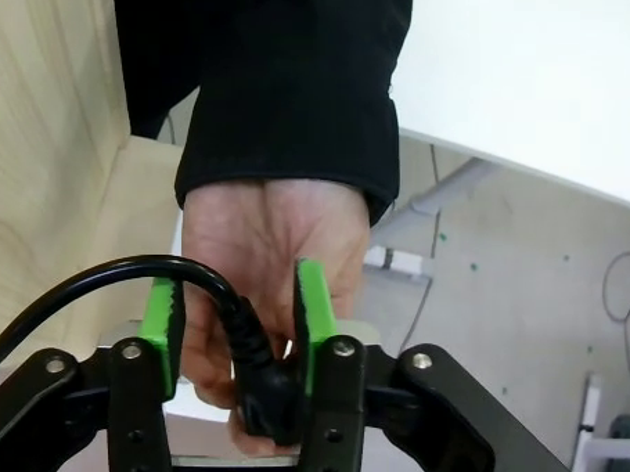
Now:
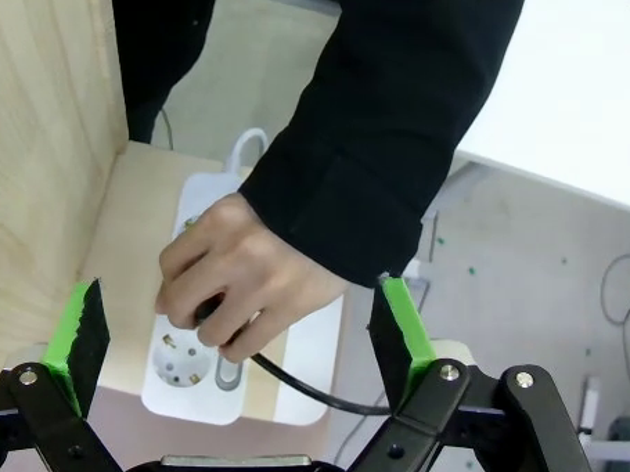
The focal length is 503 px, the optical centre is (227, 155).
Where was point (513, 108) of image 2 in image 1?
[516, 104]
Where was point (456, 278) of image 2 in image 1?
[458, 275]
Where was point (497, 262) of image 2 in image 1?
[499, 258]
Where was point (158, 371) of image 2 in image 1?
hidden
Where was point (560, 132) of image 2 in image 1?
[563, 128]
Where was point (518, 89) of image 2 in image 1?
[521, 85]
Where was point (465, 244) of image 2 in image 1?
[467, 240]
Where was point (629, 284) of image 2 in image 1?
out of view
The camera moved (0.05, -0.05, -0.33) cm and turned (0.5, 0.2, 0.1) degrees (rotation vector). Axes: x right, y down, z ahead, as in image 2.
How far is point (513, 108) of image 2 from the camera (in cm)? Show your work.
In image 1: (516, 104)
Lens distortion: too large to triangulate
Estimated depth: about 57.7 cm
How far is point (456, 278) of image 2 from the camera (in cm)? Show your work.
In image 1: (458, 275)
Lens distortion: too large to triangulate
Estimated depth: about 138.7 cm
